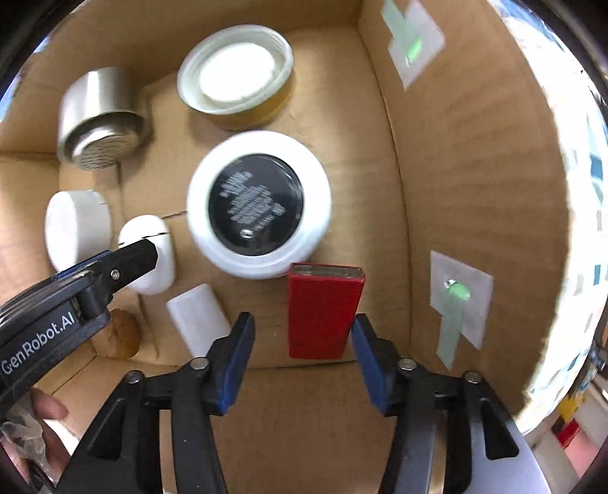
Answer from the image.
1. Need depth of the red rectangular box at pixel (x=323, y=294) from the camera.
9.6 centimeters
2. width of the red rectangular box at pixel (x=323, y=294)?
3.0 centimeters
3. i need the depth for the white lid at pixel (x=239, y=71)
8.8 centimeters
